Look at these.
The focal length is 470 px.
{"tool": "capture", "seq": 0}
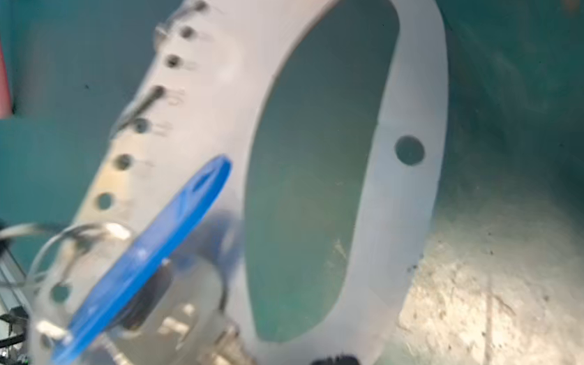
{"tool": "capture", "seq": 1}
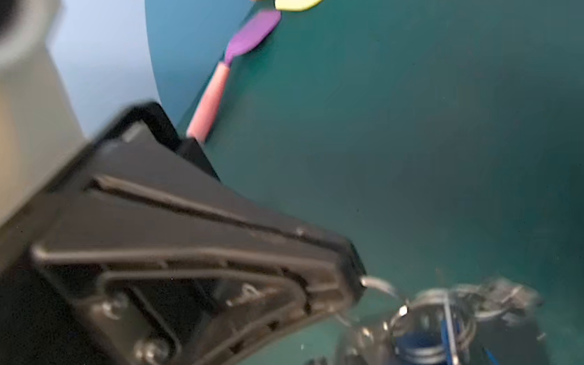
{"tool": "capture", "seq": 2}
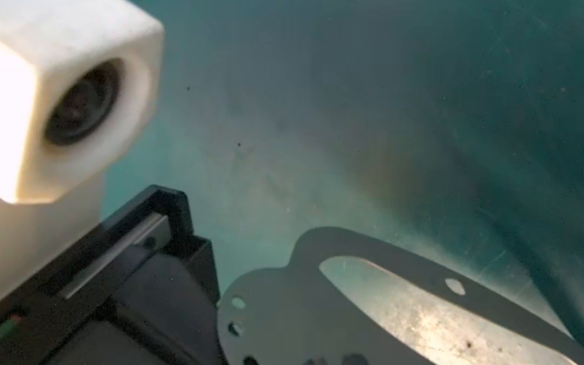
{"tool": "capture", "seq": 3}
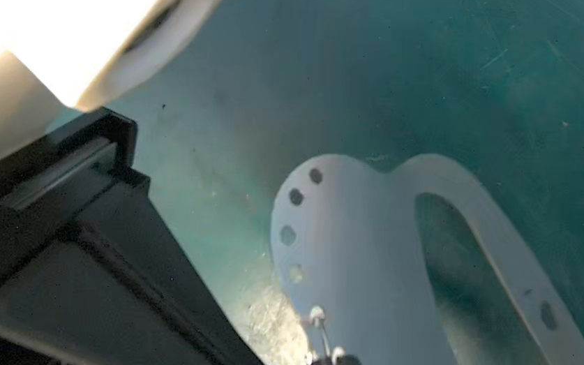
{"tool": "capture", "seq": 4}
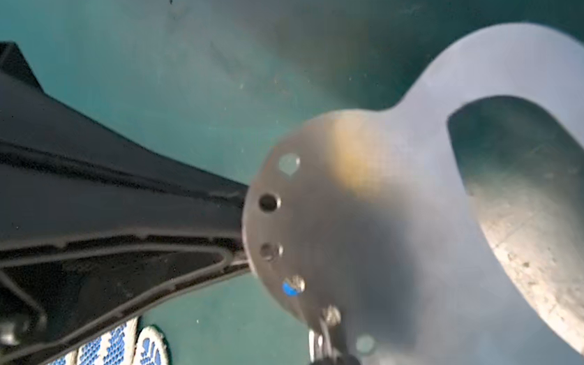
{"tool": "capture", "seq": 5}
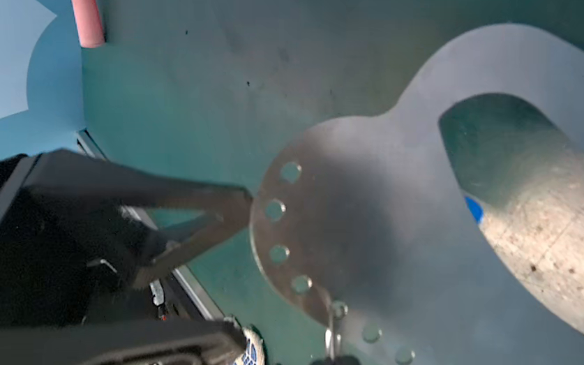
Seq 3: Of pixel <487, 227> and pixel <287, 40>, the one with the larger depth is pixel <287, 40>.
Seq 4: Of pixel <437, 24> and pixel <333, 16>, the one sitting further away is pixel <333, 16>.
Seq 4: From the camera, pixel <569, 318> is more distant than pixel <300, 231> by 43 millimeters.
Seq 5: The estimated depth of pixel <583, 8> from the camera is 136 millimeters.
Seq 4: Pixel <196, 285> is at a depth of 125 millimeters.
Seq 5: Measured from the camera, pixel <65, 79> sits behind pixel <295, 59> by 414 millimeters.
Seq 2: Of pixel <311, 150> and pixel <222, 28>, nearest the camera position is pixel <311, 150>.
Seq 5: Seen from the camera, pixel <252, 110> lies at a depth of 309 millimeters.
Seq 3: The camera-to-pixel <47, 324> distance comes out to 98 millimeters.
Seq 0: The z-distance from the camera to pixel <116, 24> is 323 millimeters.
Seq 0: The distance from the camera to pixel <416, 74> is 152 millimeters.
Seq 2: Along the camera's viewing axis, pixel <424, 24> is 233 millimeters out.
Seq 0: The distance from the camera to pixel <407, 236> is 163 millimeters.
